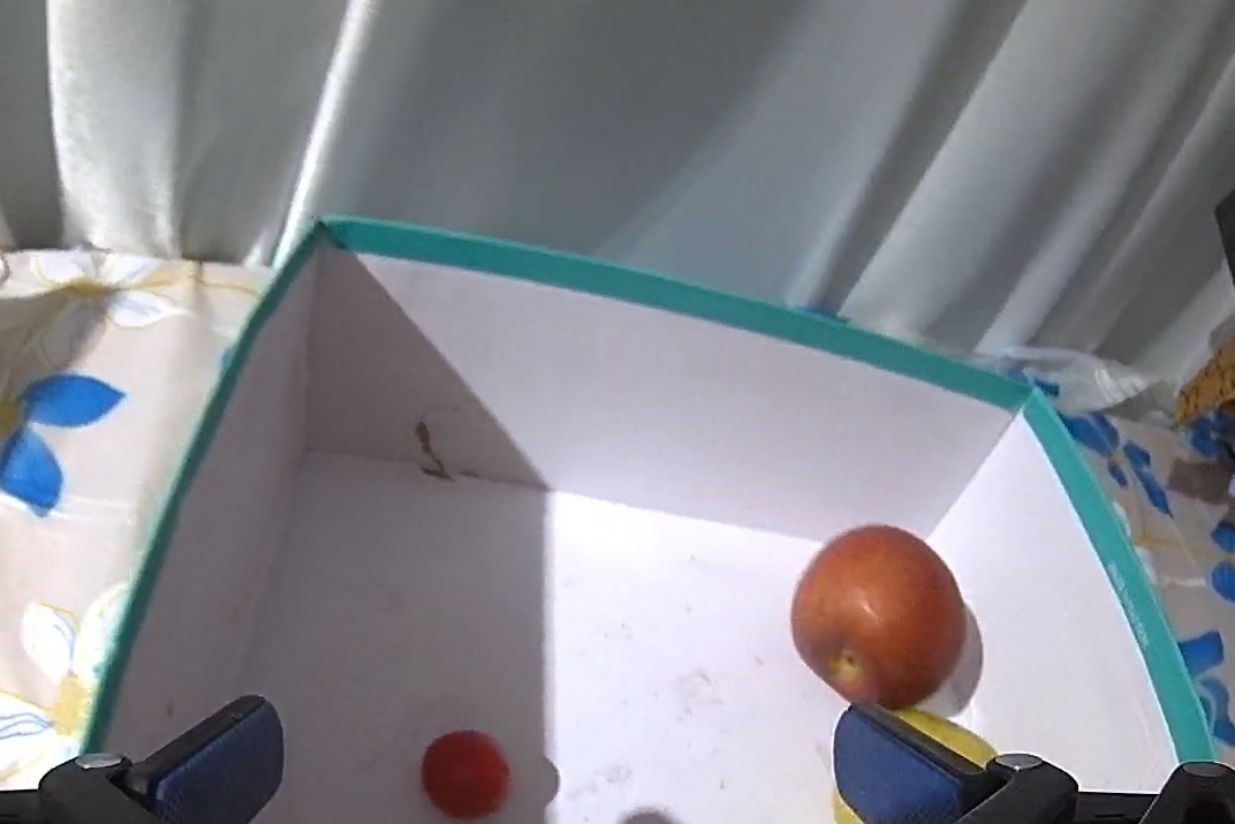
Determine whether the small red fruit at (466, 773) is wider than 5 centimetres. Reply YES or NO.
NO
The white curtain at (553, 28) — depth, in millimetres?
Somewhere near 363 millimetres.
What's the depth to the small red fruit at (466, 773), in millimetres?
I'd estimate 255 millimetres.
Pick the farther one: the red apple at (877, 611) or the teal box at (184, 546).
That's the red apple.
